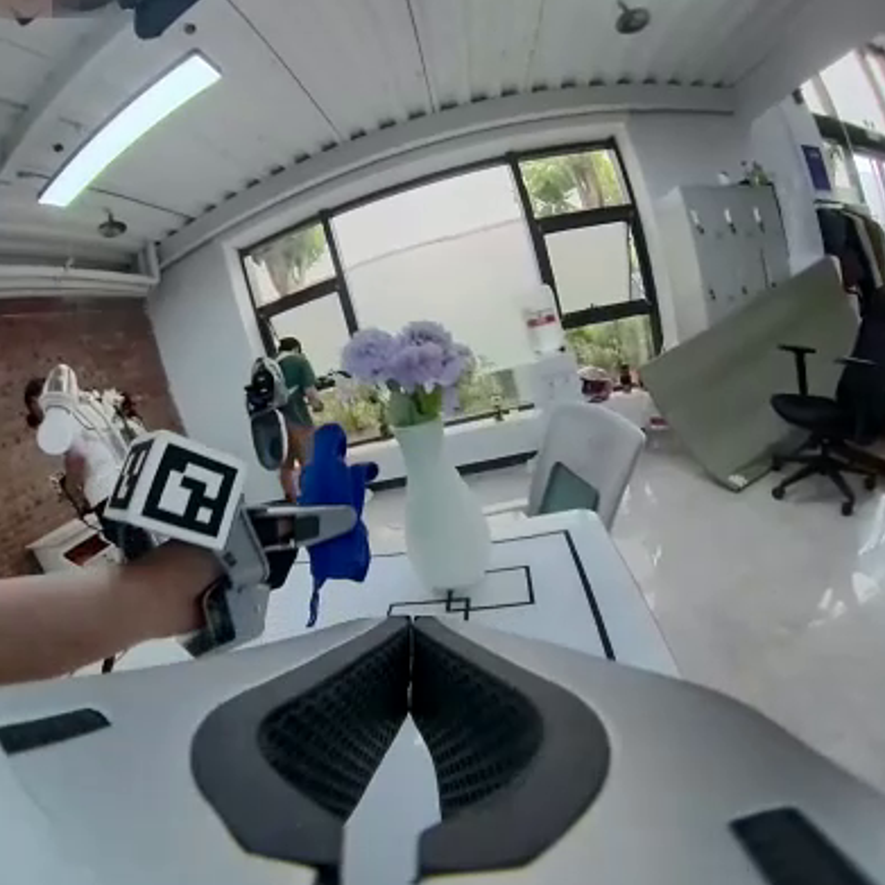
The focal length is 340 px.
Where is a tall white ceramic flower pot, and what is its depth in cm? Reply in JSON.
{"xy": [447, 528], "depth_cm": 37.0}
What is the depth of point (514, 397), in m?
3.018
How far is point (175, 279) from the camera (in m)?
2.752
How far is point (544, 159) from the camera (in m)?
2.261
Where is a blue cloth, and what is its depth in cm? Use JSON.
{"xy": [329, 485], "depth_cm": 32.6}
